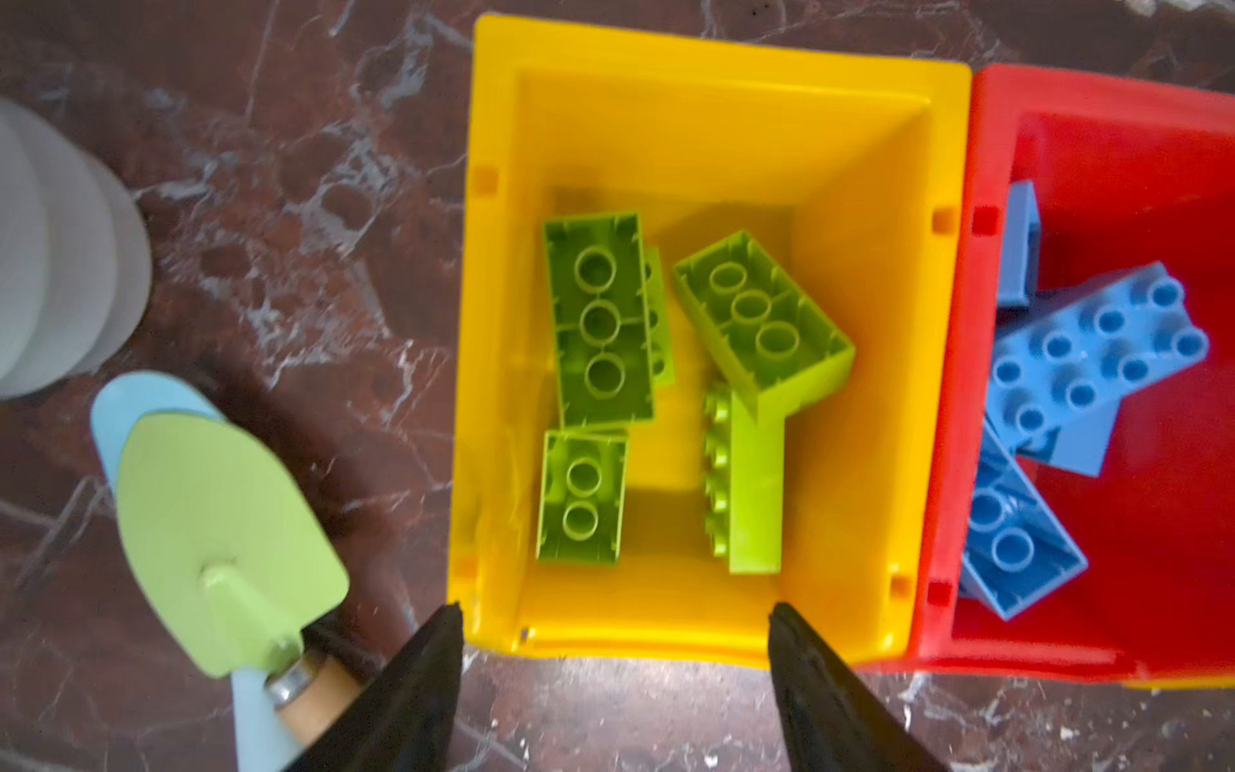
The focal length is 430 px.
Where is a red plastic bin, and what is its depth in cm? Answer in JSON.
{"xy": [1121, 148], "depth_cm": 11.8}
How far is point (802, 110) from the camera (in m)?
0.11
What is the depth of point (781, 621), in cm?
8.7
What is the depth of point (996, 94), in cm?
10.5
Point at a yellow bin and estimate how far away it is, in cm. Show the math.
Position in the image: (808, 148)
Opposite edges: (679, 657), (724, 43)
Size in pixels = √((724 − 679)² + (657 − 43)²) = 616 px
Real size ≈ 17.4 cm
Distance = focal length × real size ÷ size in pixels = 430 × 17.4 ÷ 616 = 12.1 cm
